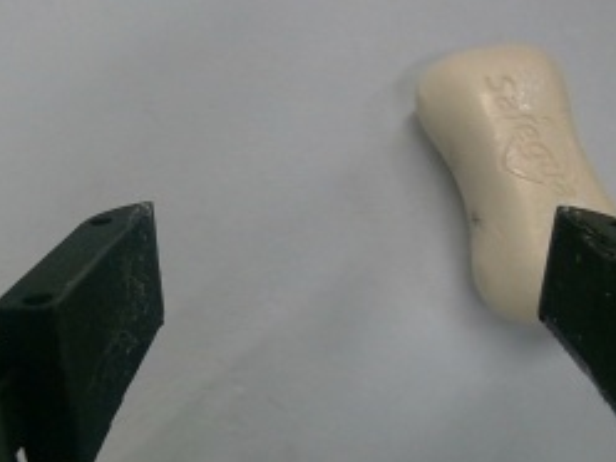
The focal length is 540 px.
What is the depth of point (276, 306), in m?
0.17
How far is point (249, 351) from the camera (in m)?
0.17
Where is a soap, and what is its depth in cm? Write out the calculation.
Pixel: (510, 165)
Endpoints: (463, 198), (585, 156)
Size in pixels = sqrt((585 - 463)^2 + (198 - 156)^2) = 129 px
Actual size ≈ 3.8 cm
Distance = focal length * actual size / size in pixels = 540 * 3.8 / 129 = 15.9 cm
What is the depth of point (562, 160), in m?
0.16
